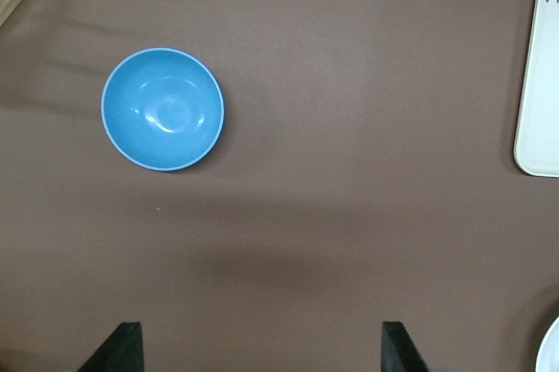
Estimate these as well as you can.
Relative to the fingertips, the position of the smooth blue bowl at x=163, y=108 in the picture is higher.
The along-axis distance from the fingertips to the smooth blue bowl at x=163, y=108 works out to 12.9in.
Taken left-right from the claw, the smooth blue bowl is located 5.5in to the left.
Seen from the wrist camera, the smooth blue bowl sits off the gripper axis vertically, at 4.6in up.
